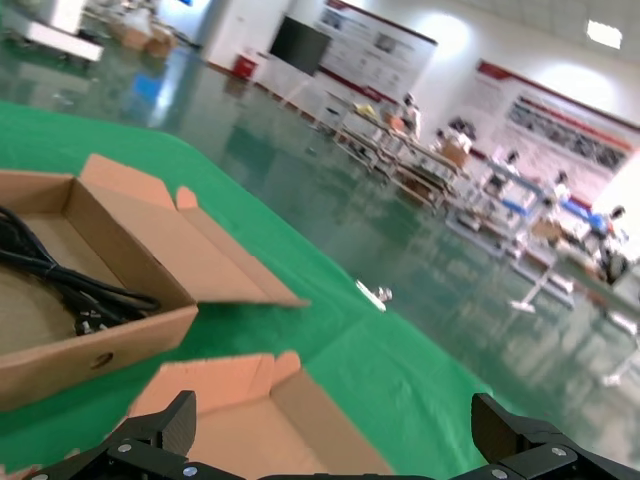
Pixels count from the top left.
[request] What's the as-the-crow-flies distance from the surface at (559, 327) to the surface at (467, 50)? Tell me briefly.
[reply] Around 11.3 ft, point to point.
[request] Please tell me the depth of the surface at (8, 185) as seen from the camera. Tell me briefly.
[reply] Close to 1.4 ft.
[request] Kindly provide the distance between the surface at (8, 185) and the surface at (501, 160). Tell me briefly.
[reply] Approximately 16.2 ft.
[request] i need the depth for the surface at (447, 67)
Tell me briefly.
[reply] Maybe 16.2 ft.
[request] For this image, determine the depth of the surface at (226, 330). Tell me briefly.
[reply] The camera is 1.4 ft from the surface at (226, 330).
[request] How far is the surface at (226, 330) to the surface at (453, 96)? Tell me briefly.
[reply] Estimated: 16.9 ft.
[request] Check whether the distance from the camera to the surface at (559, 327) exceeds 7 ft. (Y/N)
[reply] Y
